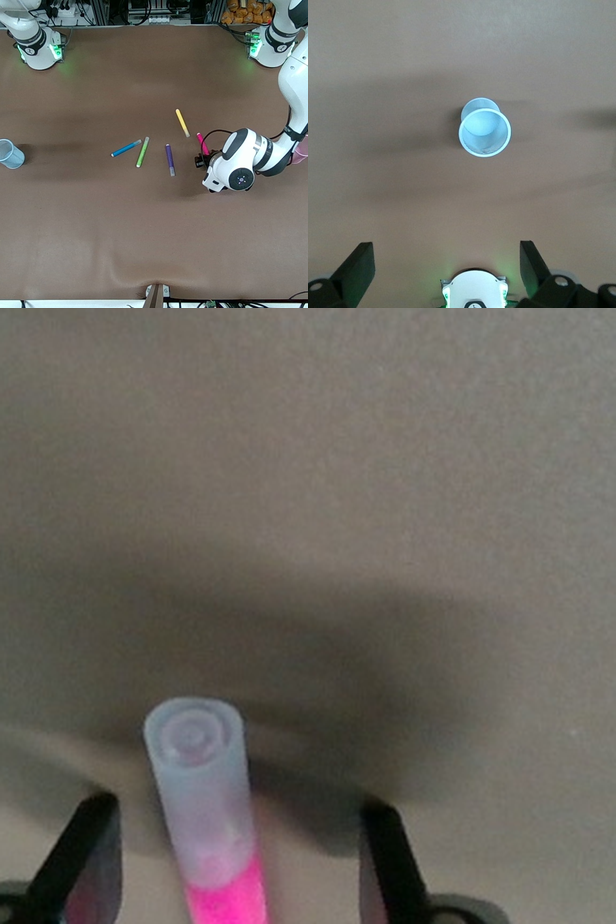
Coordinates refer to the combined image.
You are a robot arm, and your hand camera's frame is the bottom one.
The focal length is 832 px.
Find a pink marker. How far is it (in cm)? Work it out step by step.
Pixel: (225, 906)
Edge pixels: (185, 891), (263, 878)
Size in pixels = sqrt((263 - 185)^2 + (891 - 878)^2) = 79 px
Actual size: about 1.4 cm
Depth = focal length * actual size / size in pixels = 832 * 1.4 / 79 = 14.7 cm
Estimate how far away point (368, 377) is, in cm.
9.2
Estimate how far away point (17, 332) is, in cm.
9.2
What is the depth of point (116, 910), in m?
0.163
